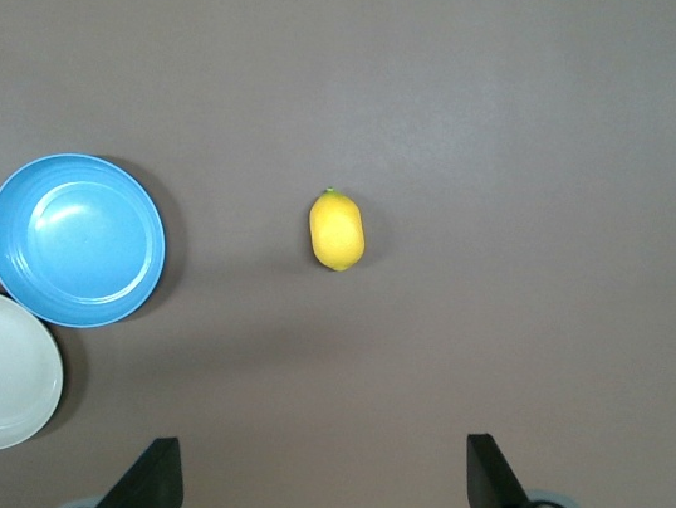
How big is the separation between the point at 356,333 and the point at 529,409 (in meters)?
0.243

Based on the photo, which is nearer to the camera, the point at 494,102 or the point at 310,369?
the point at 494,102

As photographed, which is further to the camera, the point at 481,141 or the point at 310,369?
the point at 310,369

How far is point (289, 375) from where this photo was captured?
59.9cm

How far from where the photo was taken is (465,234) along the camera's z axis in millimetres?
576

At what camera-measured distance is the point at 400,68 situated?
1.813 feet

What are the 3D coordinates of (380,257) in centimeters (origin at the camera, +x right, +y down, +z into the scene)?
(5.1, 0.4, 58.0)

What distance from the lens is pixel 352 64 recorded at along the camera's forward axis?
1.813 ft

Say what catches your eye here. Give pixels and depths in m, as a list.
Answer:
- blue plate (76,240): 0.570 m
- lemon (337,230): 0.517 m

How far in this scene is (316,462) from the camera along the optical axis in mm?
613

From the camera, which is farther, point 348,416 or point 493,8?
point 348,416

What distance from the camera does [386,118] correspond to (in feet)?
1.836

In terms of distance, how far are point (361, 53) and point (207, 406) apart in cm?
45.9

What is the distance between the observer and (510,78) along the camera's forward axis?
0.552 m

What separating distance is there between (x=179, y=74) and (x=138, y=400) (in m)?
0.391

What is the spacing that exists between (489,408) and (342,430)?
188 millimetres

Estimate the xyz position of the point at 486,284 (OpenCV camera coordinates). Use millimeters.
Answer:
(181, 37, 583)

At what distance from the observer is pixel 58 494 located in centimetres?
62.0
